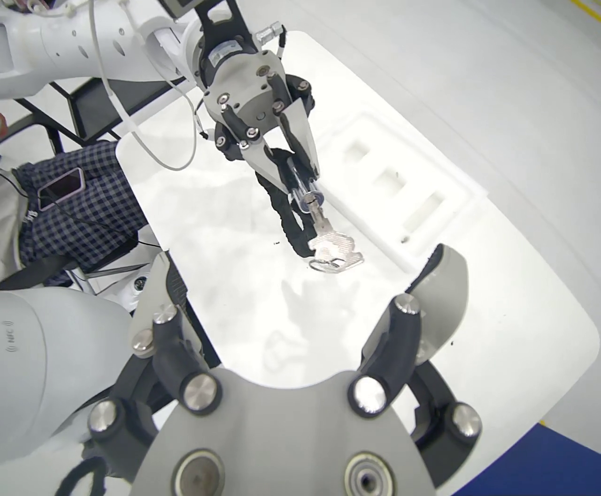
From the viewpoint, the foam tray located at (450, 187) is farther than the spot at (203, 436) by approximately 0.362 meters.
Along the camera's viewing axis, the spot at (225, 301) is 0.438 meters out.
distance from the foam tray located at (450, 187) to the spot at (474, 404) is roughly 0.384 meters
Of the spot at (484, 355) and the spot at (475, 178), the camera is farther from the spot at (475, 178).
